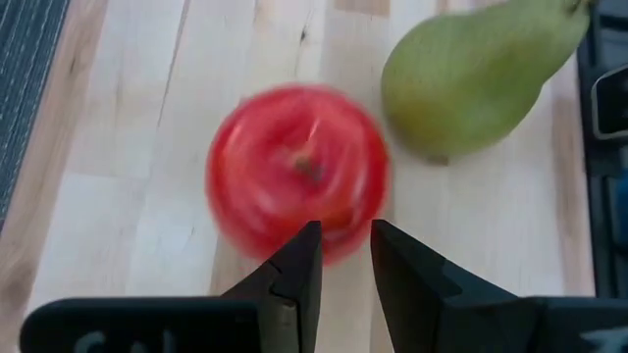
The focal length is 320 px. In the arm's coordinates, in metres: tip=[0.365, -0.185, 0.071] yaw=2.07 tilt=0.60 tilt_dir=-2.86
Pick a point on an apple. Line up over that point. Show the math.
Apple: pixel (297, 172)
Spot straight below the gripper: (338, 237)
Gap right in the picture ≈ -0.017 m
Gap up in the picture ≈ 0.024 m
Picture right, in the arm's axes = (cos(yaw), sin(yaw)) = (cos(2.07), sin(2.07)) = (-0.479, 0.878)
Picture up, in the arm's axes = (-sin(yaw), cos(yaw)) = (-0.878, -0.479)
Move = gap right * picture right + gap up * picture up = -0.017 * (-0.479, 0.878) + 0.024 * (-0.878, -0.479) = (-0.013, -0.026) m
Target = tip + move = (0.365, -0.185) + (-0.013, -0.026) = (0.352, -0.211) m
Distance to move = sqrt((-0.013)^2 + (-0.026)^2) = 0.029 m
Lined up to begin with (within 0.02 m)? 0.029 >= 0.02, so no
